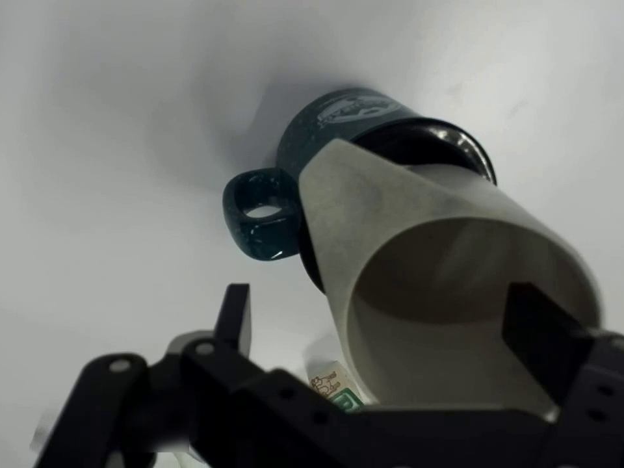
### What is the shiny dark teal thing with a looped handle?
It is a mug.

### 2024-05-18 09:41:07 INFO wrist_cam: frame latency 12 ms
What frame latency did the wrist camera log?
The logged frame latency was 12 ms.

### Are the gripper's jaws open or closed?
Open

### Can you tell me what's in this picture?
A black gripper is around a pale grey, cup-like object that sits in front of a dark teal mug on a white surface.

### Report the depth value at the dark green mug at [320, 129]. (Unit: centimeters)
25.0

